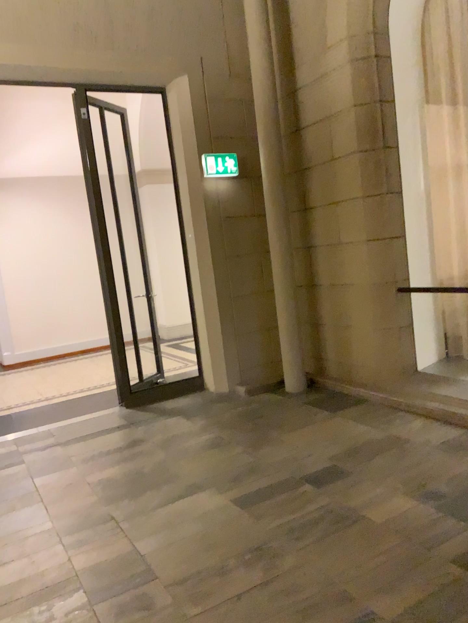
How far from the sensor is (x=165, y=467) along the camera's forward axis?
355 centimetres

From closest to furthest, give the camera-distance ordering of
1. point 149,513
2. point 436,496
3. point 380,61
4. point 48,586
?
point 48,586 < point 436,496 < point 149,513 < point 380,61

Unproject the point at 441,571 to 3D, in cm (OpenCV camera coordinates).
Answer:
(86, 111, 215)

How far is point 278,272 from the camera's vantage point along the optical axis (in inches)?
193

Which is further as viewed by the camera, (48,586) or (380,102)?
(380,102)

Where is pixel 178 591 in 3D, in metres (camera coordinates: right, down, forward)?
(-0.23, 1.22, 2.20)

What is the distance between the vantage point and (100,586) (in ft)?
7.59

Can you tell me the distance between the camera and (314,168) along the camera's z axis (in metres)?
4.89

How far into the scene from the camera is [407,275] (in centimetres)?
467

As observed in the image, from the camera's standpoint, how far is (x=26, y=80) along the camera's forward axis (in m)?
4.31

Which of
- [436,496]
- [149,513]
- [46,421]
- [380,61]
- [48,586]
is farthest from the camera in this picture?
[46,421]

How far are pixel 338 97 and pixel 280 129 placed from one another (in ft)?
1.92

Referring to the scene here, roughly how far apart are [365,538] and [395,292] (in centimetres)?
263

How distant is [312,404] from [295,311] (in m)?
0.90

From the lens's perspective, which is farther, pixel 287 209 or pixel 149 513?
pixel 287 209

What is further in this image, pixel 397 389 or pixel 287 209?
pixel 287 209

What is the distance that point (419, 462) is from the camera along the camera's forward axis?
3.18 m

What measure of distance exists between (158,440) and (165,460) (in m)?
0.41

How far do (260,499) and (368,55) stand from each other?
3714 millimetres

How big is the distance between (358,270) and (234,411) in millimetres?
1729

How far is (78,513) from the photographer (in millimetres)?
3041

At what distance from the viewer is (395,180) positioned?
180 inches

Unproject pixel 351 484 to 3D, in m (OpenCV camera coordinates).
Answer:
(0.68, 1.04, 3.01)
